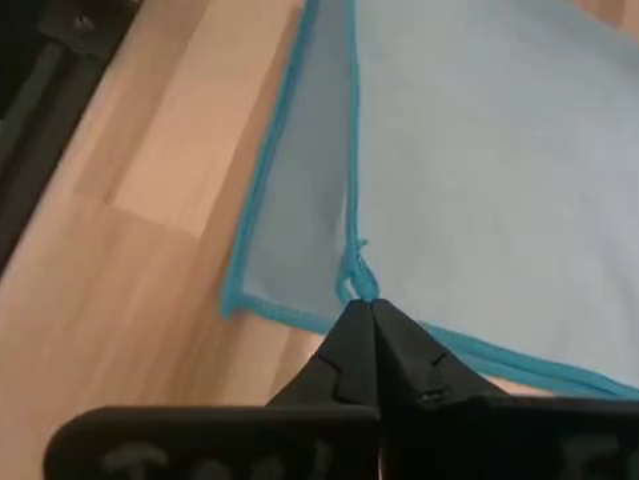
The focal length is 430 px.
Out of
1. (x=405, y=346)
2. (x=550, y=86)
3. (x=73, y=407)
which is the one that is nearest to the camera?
(x=405, y=346)

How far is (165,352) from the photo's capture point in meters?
0.152

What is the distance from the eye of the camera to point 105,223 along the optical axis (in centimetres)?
15.3

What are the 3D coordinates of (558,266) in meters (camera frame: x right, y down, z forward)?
(0.115, 0.013, 0.208)

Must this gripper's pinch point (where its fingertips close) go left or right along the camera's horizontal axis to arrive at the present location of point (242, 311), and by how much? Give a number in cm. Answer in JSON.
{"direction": "left", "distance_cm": 3.9}

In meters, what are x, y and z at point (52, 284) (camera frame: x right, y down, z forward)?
(-0.090, 0.015, 0.145)

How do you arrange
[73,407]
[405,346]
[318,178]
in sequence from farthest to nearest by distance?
[318,178]
[73,407]
[405,346]

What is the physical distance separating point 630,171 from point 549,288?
0.090m

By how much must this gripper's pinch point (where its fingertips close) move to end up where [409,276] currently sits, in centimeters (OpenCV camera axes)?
(2.8, -0.4, 7.5)

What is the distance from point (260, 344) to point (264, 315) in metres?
0.011

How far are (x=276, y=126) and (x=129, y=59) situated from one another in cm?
6.1

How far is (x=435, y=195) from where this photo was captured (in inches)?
7.66

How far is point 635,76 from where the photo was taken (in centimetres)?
24.7

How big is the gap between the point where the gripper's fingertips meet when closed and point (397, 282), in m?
0.076

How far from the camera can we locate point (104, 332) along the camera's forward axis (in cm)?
14.8

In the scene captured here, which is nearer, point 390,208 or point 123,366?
point 123,366

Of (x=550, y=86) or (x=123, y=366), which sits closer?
(x=123, y=366)

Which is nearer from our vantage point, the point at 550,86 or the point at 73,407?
the point at 73,407

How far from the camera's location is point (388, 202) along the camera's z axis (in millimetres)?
187

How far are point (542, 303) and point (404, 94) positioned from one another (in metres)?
0.117

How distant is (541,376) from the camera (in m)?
0.195

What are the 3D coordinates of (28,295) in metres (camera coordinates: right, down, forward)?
(-0.097, 0.018, 0.143)

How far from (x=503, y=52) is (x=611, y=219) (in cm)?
10.3

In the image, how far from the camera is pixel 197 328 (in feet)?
0.513

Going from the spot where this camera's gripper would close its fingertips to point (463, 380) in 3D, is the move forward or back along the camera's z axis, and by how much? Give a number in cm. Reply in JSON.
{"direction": "back", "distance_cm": 4.3}

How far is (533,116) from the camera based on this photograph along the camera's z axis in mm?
219

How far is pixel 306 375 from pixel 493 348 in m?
0.149
